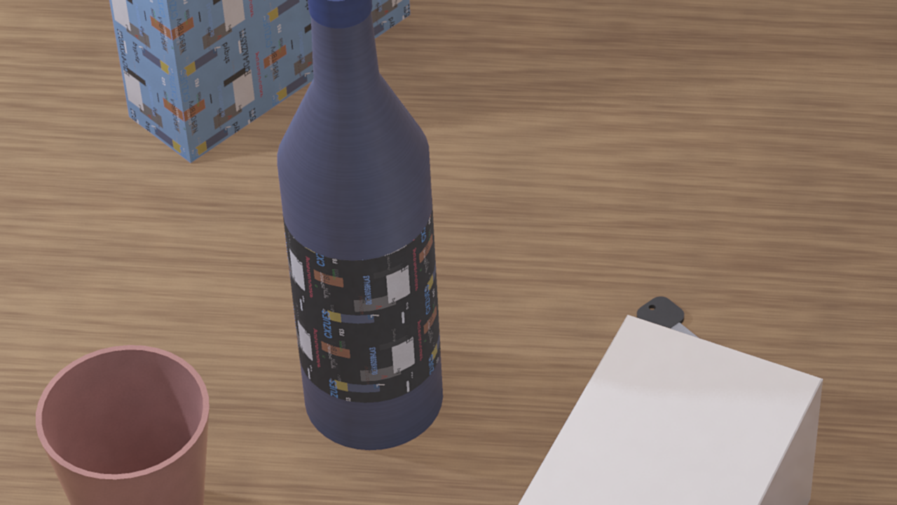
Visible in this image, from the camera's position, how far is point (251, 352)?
148.8 centimetres

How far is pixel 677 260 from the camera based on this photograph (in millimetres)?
1525

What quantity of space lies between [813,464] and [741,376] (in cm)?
7.8

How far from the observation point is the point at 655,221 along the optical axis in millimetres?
1546

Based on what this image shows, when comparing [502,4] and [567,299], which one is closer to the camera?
[567,299]

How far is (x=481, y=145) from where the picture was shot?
1594mm

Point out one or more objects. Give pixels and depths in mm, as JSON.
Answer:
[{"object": "bottle", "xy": [360, 243], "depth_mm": 1319}]

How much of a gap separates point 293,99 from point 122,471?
30.7cm

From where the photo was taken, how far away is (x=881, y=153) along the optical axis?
5.174ft

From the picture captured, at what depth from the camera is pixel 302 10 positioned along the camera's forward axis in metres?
1.592

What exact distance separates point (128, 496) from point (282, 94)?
1.223ft

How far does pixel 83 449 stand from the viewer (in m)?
1.389

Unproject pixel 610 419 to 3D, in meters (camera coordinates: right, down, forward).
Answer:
(0.080, 0.082, 1.319)

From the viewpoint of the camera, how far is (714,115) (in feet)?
5.263

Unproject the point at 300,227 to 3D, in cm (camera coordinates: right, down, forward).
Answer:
(-7.3, -1.2, 132.7)

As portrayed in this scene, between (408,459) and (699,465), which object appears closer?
(699,465)

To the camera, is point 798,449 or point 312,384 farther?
point 312,384

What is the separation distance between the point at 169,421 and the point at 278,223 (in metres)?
0.200
